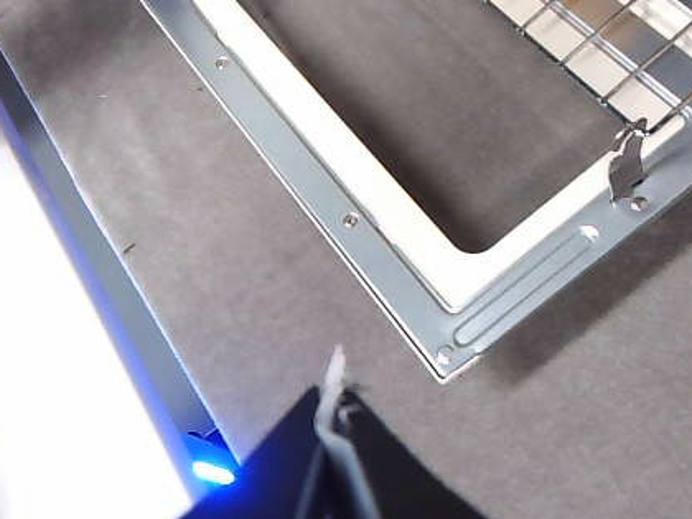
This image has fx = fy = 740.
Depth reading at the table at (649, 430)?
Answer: That's 12.3 in.
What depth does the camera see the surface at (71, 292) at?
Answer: I'd say 16.9 in.
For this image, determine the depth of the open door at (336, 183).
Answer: Its depth is about 13.7 in.
